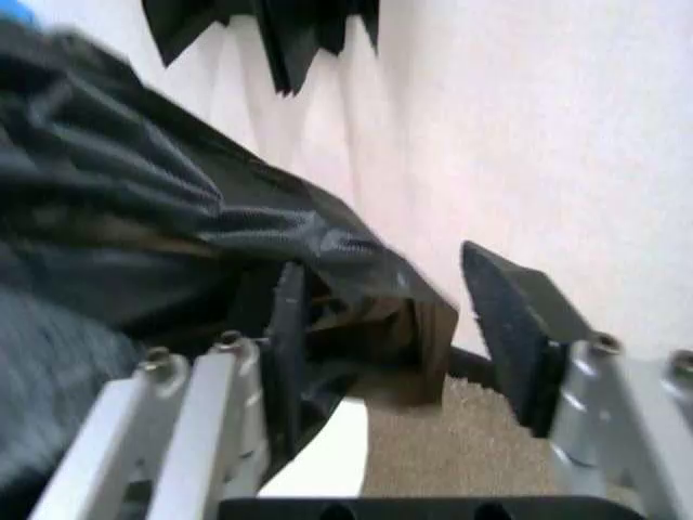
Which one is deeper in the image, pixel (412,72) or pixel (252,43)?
pixel (252,43)
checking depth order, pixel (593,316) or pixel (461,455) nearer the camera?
pixel (593,316)
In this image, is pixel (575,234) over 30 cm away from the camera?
Yes.
